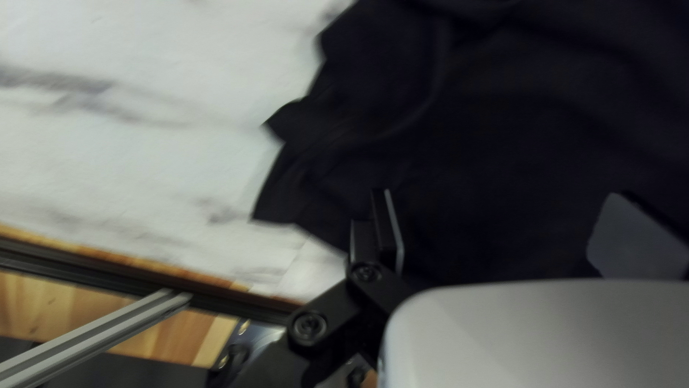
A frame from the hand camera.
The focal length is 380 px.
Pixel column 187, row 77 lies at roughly 0.234 metres from the camera.
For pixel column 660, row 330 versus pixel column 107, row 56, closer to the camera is pixel column 660, row 330.
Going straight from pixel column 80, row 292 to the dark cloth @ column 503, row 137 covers 0.398 metres.
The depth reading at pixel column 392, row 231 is 0.118 metres.
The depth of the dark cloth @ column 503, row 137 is 0.265 metres.
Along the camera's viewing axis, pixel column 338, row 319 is 0.097 metres out.
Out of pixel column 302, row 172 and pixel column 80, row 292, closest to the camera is pixel column 302, row 172.
